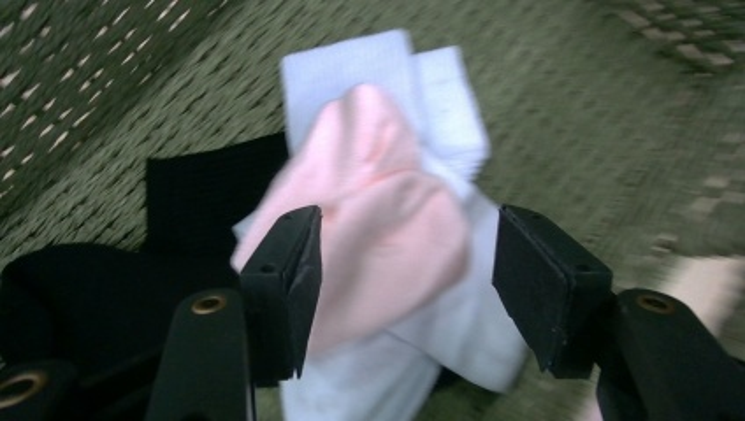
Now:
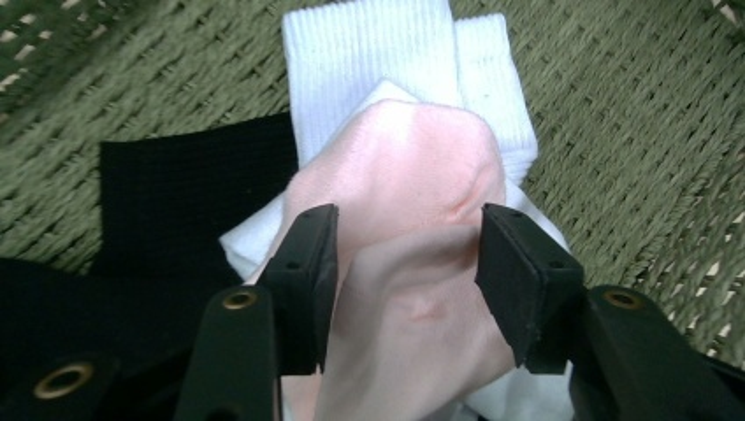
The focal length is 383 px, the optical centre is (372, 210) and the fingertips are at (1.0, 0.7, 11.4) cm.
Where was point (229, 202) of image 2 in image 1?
[240, 201]
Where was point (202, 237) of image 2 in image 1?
[221, 227]
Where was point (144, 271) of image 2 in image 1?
[178, 253]
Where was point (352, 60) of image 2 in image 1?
[334, 89]
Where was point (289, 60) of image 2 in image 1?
[286, 91]
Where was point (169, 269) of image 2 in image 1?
[196, 252]
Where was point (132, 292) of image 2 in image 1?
[170, 265]
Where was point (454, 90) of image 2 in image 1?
[416, 108]
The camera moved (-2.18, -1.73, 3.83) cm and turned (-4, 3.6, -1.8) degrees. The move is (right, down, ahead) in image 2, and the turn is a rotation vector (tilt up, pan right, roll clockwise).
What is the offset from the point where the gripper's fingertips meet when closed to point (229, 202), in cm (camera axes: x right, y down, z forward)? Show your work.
Match in image 1: (240, 201)
Lens distortion: small
Corrected for the turn = (240, 201) rotated by (4, -3.6, 1.8) degrees = (213, 169)
Parallax in y = 169 - 202 = -33 px
Pixels from centre = 169 - 210 = -41 px
Depth = (focal length × move down - pixels from centre × move ahead) / parallax = (383 × (-1.73) - (-41) × 3.83) / (-33) = (-662.59 - (-157.03)) / (-33) = -505.56 / (-33) = 15.3 cm
Right of the camera = (x - centre x) × depth / focal length = (229 - 372) × 15.3 / 383 = -5.7 cm
Down from the camera = (y - centre y) × depth / focal length = (202 - 210) × 15.3 / 383 = -0.3 cm
From the fingertips = (right, down, depth) - fingertips = (-5.7, -0.3, 15.3) - (1.0, 0.7, 11.4) = (-6.7, -1.0, 3.9) cm
Between the fingers? no
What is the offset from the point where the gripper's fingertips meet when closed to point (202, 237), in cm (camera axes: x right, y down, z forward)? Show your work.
Match in image 1: (221, 227)
Lens distortion: small
Corrected for the turn = (221, 227) rotated by (4, -3.6, 1.8) degrees = (192, 195)
Parallax in y = 195 - 237 = -42 px
Pixels from centre = 195 - 210 = -15 px
Depth = (focal length × move down - pixels from centre × move ahead) / parallax = (383 × (-1.73) - (-15) × 3.83) / (-42) = (-662.59 - (-57.45)) / (-42) = -605.14 / (-42) = 14.4 cm
Right of the camera = (x - centre x) × depth / focal length = (202 - 372) × 14.4 / 383 = -6.4 cm
Down from the camera = (y - centre y) × depth / focal length = (237 - 210) × 14.4 / 383 = 1.0 cm
From the fingertips = (right, down, depth) - fingertips = (-6.4, 1.0, 14.4) - (1.0, 0.7, 11.4) = (-7.4, 0.3, 3.0) cm
Between the fingers? no
